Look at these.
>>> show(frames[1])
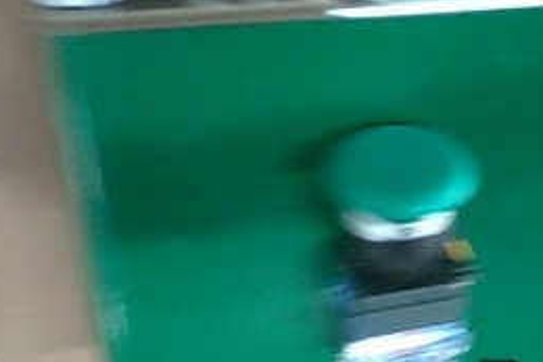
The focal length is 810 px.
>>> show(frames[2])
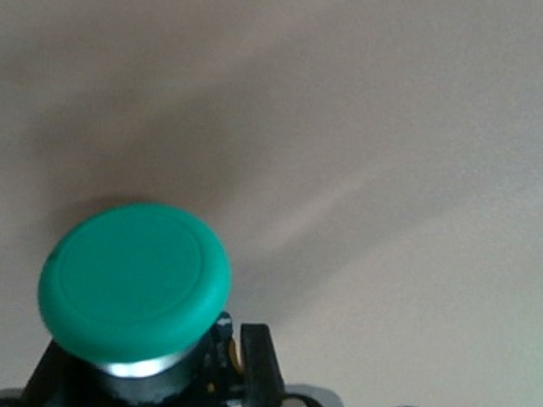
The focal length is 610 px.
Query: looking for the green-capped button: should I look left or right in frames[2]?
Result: left
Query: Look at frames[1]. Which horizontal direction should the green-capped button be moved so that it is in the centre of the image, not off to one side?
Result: left
